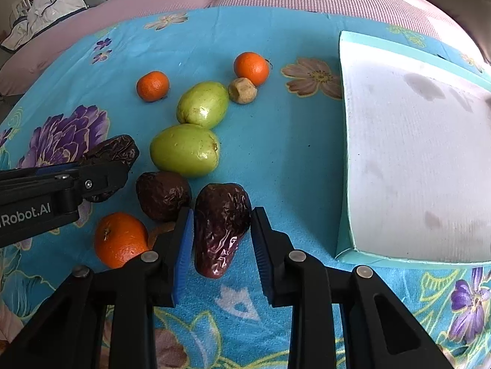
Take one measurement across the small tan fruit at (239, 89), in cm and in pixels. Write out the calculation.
True size ~ 2.5 cm
Edge pixels: (233, 80), (250, 102)
Size in the image = sqrt((250 - 233)**2 + (102 - 80)**2) = 28 px
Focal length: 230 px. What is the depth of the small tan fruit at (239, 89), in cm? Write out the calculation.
Distance from the camera = focal length * true size / size in the image = 230 * 2.5 / 28 = 20.5 cm
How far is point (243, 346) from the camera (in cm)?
9.3
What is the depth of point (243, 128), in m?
0.184
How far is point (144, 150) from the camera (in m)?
0.189
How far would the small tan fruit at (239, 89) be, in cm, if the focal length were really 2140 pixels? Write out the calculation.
Distance from the camera = focal length * true size / size in the image = 2140 * 2.5 / 28 = 191.1 cm
